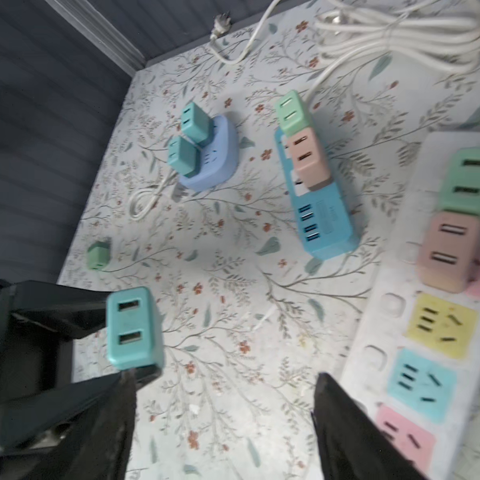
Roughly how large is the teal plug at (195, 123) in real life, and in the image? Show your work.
Actual size ≈ 5.1 cm
Opposite edges: (182, 112), (210, 137)
Size in the image = √((210 - 182)² + (137 - 112)²) = 38 px
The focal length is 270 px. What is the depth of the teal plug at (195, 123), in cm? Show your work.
Depth = focal length × actual size / size in the image = 270 × 5.1 / 38 = 36.2 cm
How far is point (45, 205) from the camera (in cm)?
65.5
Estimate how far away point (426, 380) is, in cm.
18.9
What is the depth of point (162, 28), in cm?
62.5
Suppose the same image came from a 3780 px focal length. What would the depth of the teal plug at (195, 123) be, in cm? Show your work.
Depth = focal length × actual size / size in the image = 3780 × 5.1 / 38 = 507.3 cm
